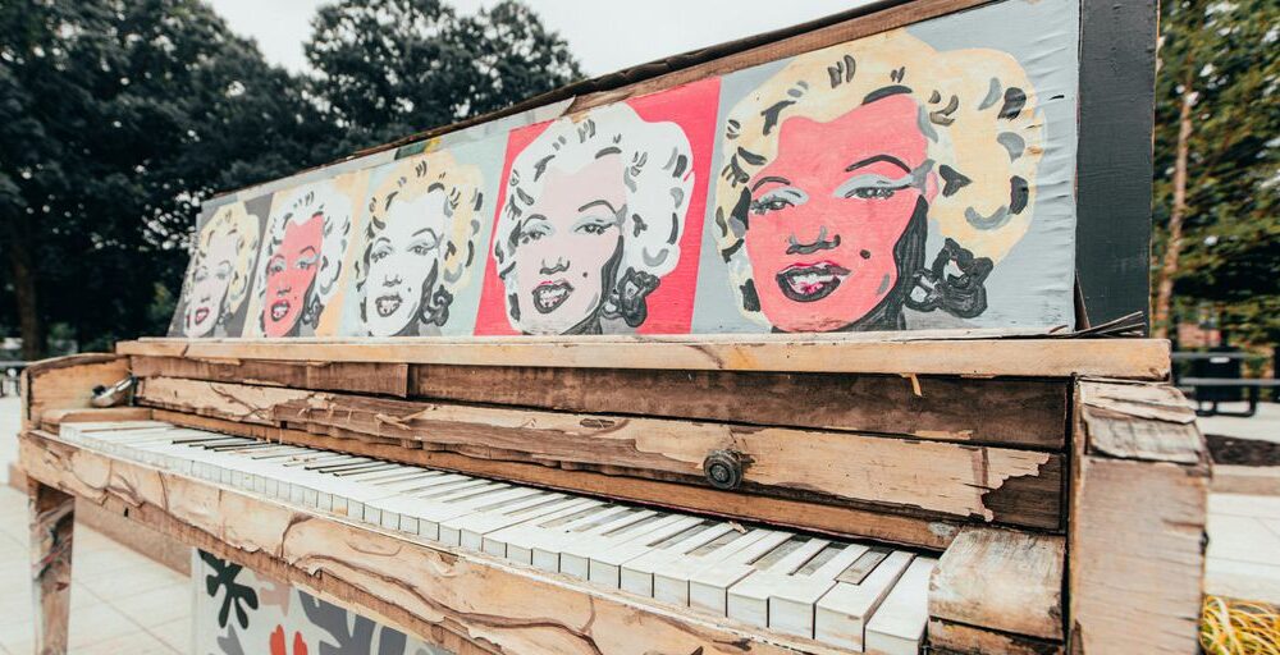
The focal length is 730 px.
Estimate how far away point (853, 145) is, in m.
0.669
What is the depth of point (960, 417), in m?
0.504
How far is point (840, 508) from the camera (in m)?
0.543
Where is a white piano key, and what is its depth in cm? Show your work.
Pixel: (451, 505)
Edge pixels: (401, 516), (535, 490)
Size in the image = sqrt((535 - 401)^2 + (516 - 490)^2) = 136 px
Real size ≈ 12.0 cm
Distance from the camera = focal length * real size / size in the image = 730 * 12.0 / 136 = 64.4 cm
